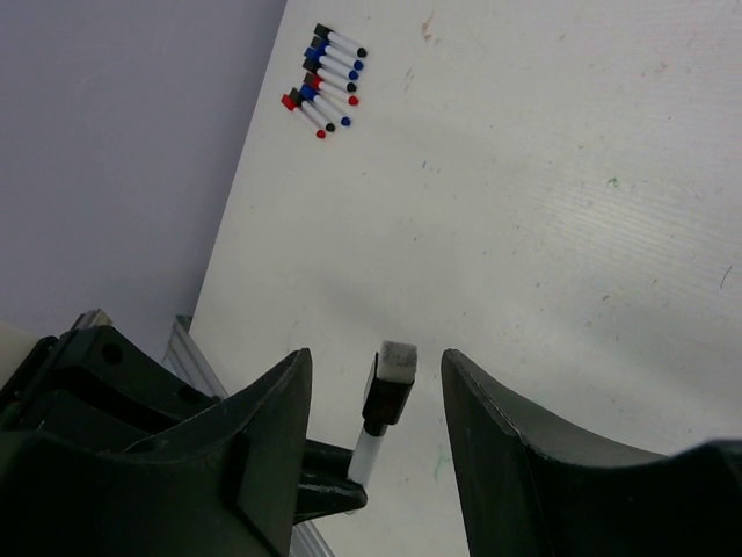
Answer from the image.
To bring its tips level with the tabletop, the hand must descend 17.5 cm.
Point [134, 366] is 22.6 cm above the tabletop.
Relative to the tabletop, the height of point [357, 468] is 15.4 cm.
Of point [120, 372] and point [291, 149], point [120, 372] is higher.
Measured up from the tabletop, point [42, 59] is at 23.7 cm.
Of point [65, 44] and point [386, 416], point [65, 44] is higher.
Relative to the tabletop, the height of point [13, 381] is 26.0 cm.
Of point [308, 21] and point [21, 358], point [308, 21] is lower.
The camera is 27.8 cm above the tabletop.
